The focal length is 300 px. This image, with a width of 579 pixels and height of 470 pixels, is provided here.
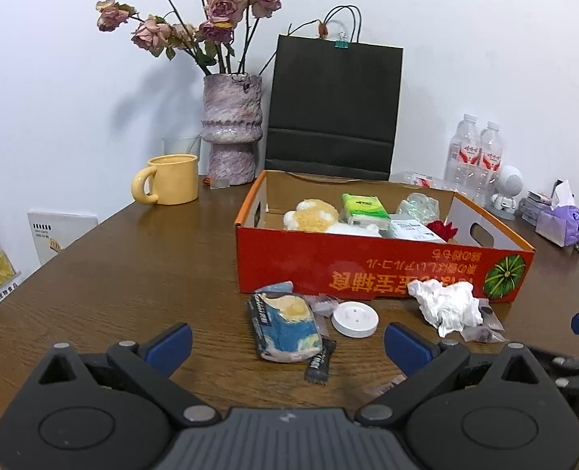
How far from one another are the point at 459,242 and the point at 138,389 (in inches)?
19.32

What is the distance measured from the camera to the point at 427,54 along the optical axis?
574 mm

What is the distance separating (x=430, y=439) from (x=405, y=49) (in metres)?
0.758

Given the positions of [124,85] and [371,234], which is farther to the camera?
[124,85]

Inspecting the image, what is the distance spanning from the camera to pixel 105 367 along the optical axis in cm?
7.8

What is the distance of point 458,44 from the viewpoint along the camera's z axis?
0.546 m

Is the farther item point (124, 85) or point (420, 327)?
point (124, 85)

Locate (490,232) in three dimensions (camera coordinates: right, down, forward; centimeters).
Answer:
(28.2, -0.7, 35.8)

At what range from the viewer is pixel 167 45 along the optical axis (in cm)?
46.2

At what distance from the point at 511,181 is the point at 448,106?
0.790 ft

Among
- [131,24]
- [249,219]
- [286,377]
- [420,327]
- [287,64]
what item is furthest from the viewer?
[131,24]

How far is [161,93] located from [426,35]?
68.2 centimetres

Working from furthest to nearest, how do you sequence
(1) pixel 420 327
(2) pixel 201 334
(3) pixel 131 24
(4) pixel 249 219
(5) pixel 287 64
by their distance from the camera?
(3) pixel 131 24, (5) pixel 287 64, (4) pixel 249 219, (1) pixel 420 327, (2) pixel 201 334

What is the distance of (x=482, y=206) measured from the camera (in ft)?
2.158

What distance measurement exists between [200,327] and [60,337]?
13.6cm

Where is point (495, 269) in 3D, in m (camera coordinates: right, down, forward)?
(0.221, 0.034, 0.268)

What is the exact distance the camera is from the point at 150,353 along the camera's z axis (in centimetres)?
10.0

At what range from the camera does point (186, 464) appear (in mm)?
40

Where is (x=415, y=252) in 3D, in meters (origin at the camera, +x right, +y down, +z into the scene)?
(0.116, 0.015, 0.263)

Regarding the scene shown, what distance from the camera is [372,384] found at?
0.196m

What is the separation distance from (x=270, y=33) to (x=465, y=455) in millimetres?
771

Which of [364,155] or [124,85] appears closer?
[364,155]

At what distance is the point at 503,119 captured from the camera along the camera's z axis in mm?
600
